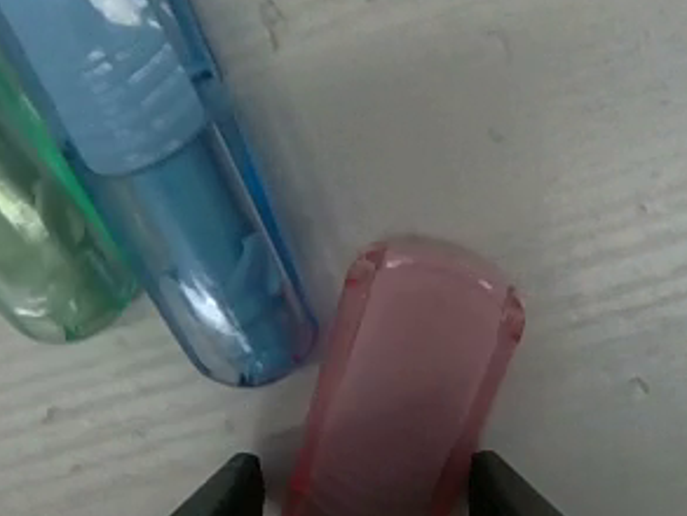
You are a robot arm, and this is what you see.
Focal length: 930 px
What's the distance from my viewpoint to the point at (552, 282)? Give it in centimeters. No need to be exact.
It's 14 centimeters away.

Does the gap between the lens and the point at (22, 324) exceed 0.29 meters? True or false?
False

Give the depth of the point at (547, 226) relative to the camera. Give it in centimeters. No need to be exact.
Roughly 14 centimeters.

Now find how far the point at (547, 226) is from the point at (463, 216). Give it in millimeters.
Close to 13 millimeters.

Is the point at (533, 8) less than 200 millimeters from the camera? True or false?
True

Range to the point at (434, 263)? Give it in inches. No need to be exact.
5 inches, roughly.

